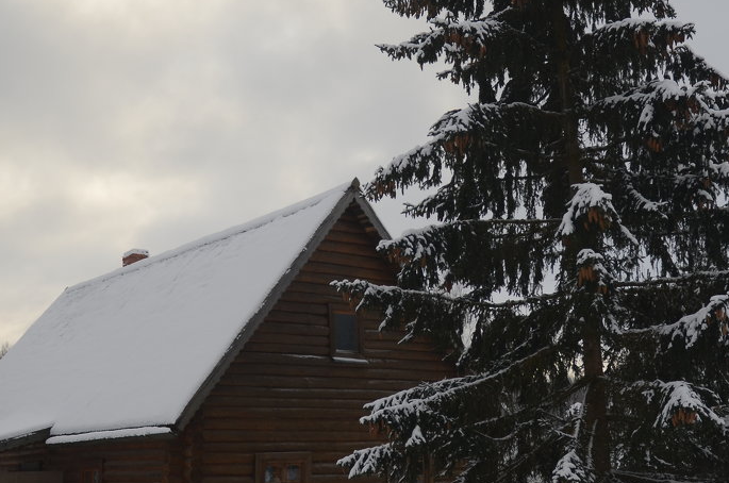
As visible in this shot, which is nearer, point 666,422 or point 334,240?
point 666,422

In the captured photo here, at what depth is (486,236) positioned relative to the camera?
45.9 ft

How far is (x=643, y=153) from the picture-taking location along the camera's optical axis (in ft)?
45.4

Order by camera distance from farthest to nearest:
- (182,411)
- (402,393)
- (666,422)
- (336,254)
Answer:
(336,254) → (182,411) → (402,393) → (666,422)

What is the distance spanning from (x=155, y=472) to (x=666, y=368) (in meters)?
9.80

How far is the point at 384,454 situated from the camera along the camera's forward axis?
44.1ft

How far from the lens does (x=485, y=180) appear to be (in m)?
14.4

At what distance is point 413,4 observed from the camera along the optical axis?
1521 centimetres

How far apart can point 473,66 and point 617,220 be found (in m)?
3.82

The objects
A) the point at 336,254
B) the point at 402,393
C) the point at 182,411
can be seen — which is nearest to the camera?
the point at 402,393

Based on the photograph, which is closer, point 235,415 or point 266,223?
point 235,415

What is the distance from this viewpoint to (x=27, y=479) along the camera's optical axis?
68.0ft

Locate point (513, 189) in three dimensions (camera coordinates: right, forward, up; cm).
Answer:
(233, 1493, 81)

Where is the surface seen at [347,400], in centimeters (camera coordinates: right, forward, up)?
(-32, 1915, -314)

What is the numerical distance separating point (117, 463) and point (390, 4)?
1026 centimetres

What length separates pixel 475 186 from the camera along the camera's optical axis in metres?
14.5

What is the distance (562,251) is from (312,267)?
6.28 m

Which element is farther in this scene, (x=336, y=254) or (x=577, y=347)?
(x=336, y=254)

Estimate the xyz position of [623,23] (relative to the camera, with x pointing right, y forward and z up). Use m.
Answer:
(3.62, 13.21, 3.06)

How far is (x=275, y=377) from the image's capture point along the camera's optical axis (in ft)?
60.2

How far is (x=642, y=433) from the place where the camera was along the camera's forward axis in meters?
12.7

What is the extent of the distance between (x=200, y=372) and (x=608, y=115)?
7987 mm

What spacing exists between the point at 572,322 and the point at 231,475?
7.60 m
